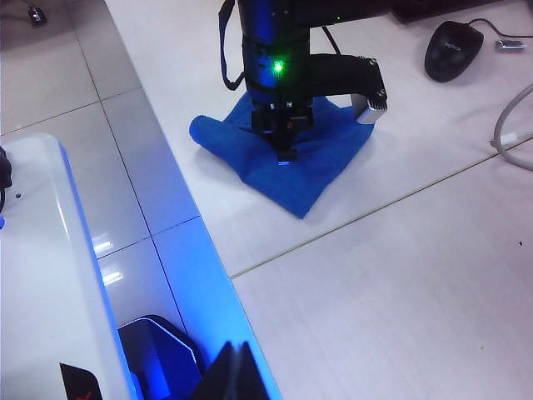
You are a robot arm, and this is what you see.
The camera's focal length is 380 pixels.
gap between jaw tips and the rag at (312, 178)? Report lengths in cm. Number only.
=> 33.5
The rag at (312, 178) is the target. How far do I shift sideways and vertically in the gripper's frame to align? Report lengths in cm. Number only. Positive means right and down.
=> 4.9, 11.9
